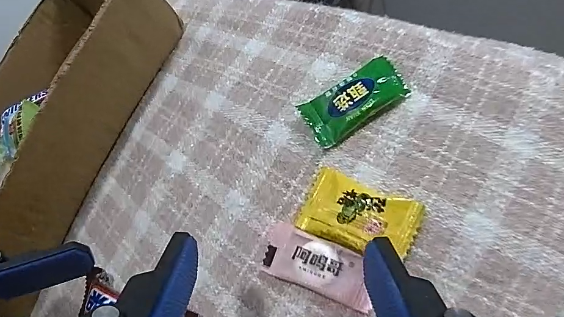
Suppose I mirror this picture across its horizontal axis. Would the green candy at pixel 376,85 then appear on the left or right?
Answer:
right
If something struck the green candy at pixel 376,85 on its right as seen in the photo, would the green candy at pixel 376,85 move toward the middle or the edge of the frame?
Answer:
the middle
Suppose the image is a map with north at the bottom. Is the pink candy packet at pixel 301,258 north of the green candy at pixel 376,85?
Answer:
yes
